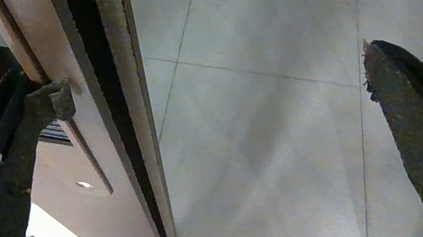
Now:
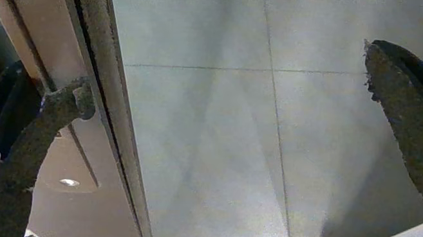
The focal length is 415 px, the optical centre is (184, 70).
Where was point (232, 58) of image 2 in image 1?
[318, 71]
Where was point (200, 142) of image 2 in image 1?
[280, 154]
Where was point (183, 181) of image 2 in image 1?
[259, 191]
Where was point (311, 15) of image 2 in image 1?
[407, 32]
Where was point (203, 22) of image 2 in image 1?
[291, 31]
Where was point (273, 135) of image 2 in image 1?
[358, 155]
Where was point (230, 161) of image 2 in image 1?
[309, 176]
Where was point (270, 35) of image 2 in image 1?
[361, 50]
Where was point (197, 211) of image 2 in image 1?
[272, 223]
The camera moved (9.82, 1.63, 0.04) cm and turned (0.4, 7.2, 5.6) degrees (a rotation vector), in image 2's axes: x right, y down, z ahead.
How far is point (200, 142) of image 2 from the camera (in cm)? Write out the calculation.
In image 1: (280, 154)
Lens distortion: small
With the camera's turn undone = (280, 154) rotated by (-0.4, -7.2, -5.6) degrees = (234, 148)
Disparity in x = 234 − 200 = 34 px
Pixels from centre = 234 − 184 = 50 px
Depth = (focal length × move right − pixels from centre × move ahead) ÷ disparity = (415 × 9.82 − 50 × 0.04) ÷ 34 = (4075.3 − 2) ÷ 34 = 4073.3 ÷ 34 = 119.8 cm
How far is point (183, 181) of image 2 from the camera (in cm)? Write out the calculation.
In image 1: (259, 191)
Lens distortion: small
With the camera's turn undone = (259, 191) rotated by (-0.4, -7.2, -5.6) degrees = (218, 187)
Disparity in x = 218 − 183 = 35 px
Pixels from centre = 218 − 184 = 34 px
Depth = (focal length × move right − pixels from centre × move ahead) ÷ disparity = (415 × 9.82 − 34 × 0.04) ÷ 35 = (4075.3 − 1.36) ÷ 35 = 4073.94 ÷ 35 = 116.4 cm
